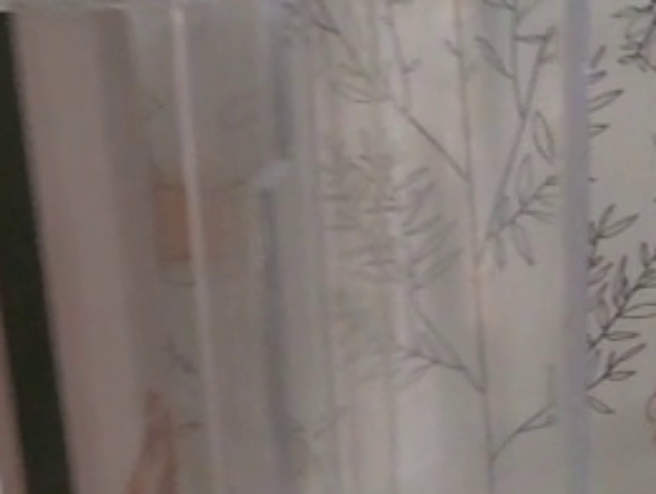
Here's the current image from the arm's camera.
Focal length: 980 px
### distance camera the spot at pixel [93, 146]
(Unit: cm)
Looks like 14.6 cm.

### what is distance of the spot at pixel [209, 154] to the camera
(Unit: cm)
I'd say 17.0 cm.

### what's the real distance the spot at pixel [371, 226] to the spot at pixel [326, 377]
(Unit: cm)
Somewhere around 2.9 cm.

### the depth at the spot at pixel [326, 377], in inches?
Around 7.2 in.

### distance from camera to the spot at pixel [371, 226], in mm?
The depth is 178 mm.

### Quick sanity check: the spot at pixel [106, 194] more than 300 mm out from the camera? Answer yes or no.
no

